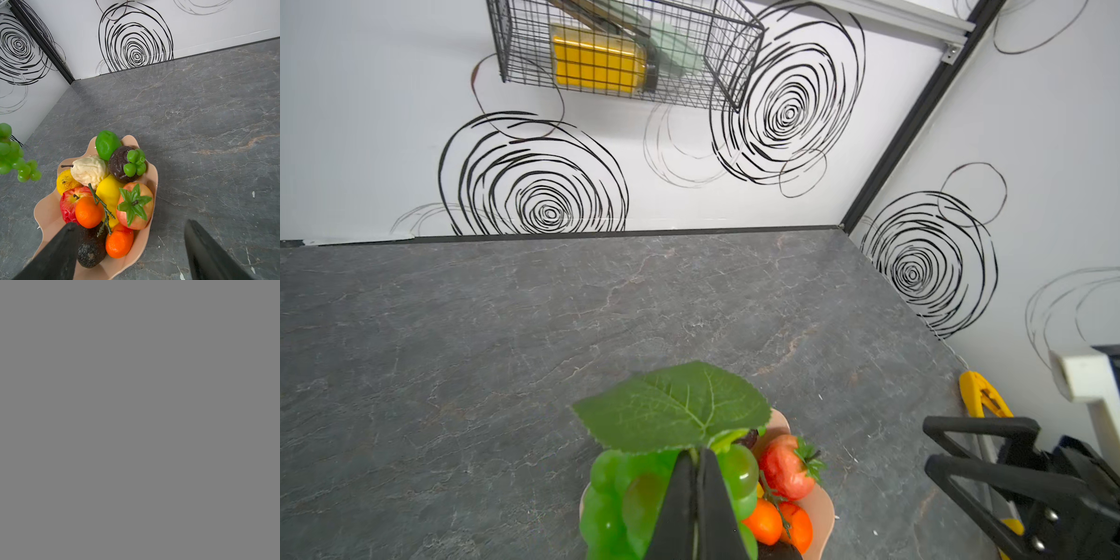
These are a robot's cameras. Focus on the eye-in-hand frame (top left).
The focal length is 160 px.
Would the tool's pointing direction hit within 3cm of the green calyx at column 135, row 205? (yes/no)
no
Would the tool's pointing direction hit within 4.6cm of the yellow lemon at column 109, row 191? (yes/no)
no
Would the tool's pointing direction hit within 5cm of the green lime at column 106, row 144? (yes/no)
no
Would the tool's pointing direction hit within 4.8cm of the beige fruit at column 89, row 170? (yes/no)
no
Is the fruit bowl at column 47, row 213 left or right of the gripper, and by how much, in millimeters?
162mm to the left
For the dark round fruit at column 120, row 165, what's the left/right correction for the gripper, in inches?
0.6in to the left
